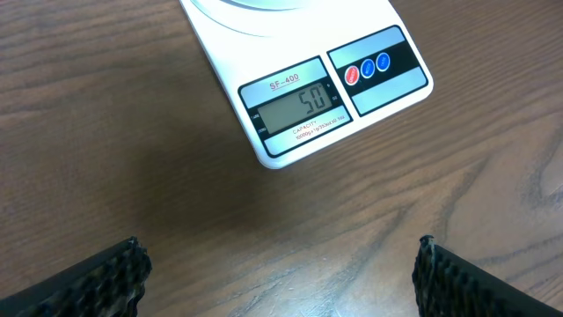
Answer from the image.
Work out how far left or right the scale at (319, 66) is from the claw.
[A] right by 2.7 centimetres
[B] left by 2.7 centimetres
A
Report the distance the scale lies ahead of the fingertips along the gripper's heading.
[A] 29.1 centimetres
[B] 57.4 centimetres
[C] 7.5 centimetres
[D] 14.7 centimetres
D
In the wrist camera image, does the gripper need to move up or down to point straight at the scale?
[A] down
[B] up
B
